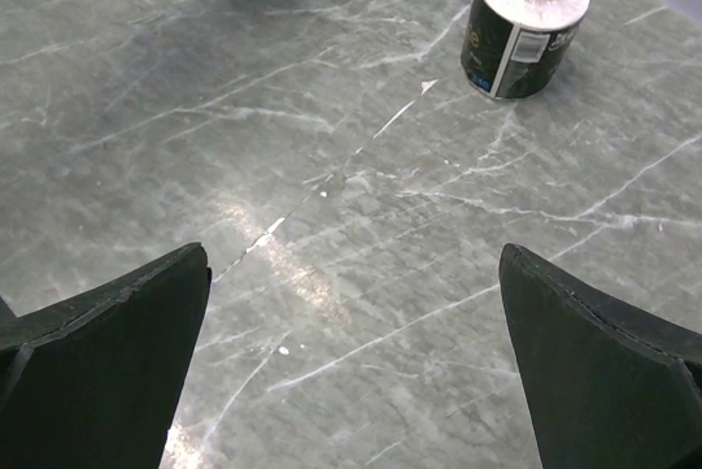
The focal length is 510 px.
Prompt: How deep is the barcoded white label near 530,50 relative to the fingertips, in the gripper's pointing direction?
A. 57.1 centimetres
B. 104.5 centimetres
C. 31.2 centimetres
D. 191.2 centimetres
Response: C. 31.2 centimetres

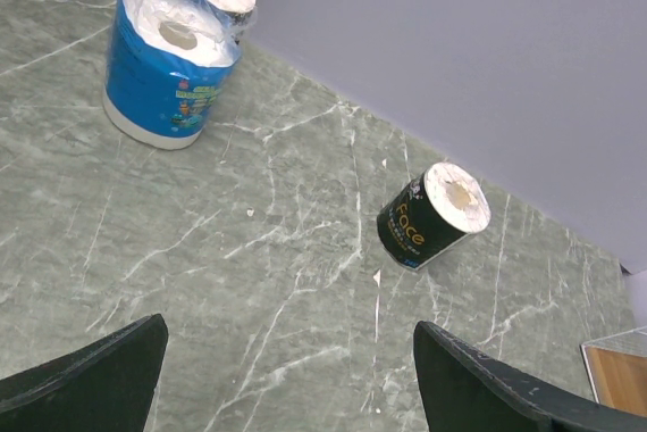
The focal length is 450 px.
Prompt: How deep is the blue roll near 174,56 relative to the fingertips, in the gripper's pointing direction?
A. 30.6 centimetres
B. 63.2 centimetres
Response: A. 30.6 centimetres

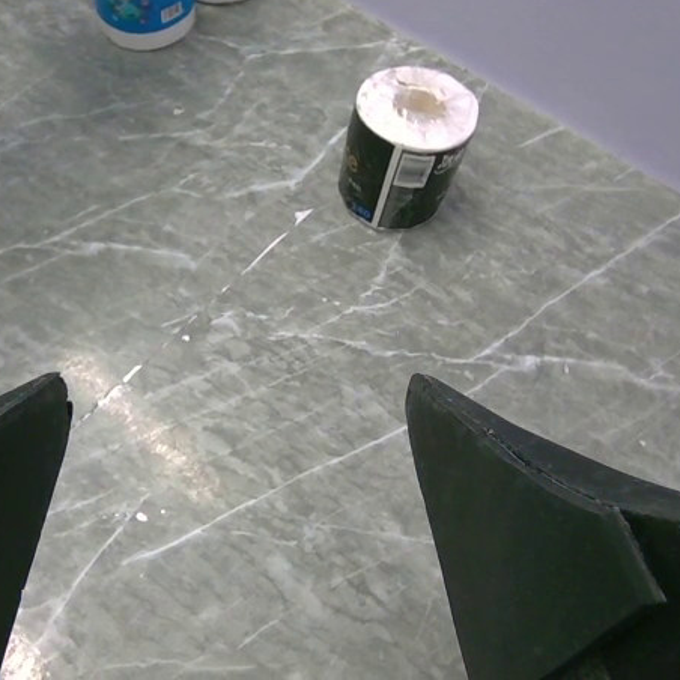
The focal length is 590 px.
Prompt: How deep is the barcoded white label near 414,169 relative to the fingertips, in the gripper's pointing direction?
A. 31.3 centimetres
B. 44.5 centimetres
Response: A. 31.3 centimetres

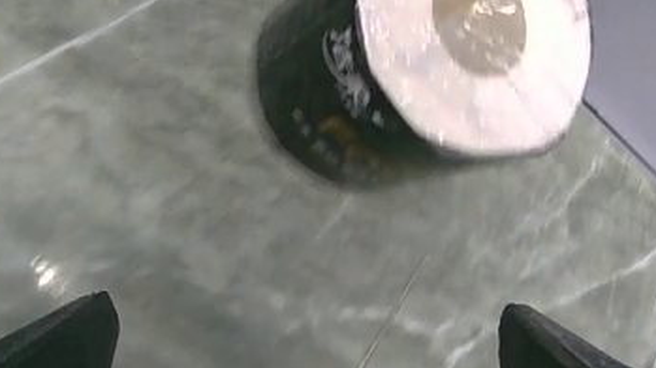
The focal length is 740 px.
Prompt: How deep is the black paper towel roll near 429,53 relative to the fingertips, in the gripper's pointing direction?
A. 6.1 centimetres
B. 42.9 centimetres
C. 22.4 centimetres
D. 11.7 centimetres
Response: D. 11.7 centimetres

